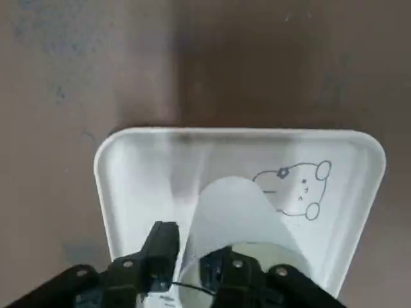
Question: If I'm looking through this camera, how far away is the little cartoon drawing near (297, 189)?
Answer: approximately 208 millimeters

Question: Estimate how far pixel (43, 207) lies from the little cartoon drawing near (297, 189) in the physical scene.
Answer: approximately 215 millimeters

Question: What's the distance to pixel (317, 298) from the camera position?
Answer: approximately 82 millimeters

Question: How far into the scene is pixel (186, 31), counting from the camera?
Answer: approximately 155 millimeters

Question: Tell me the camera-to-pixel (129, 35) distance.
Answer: approximately 155 millimeters

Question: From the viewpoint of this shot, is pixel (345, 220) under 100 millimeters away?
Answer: no

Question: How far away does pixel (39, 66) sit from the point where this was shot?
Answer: approximately 161 millimeters

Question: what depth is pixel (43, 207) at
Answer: approximately 208 millimeters

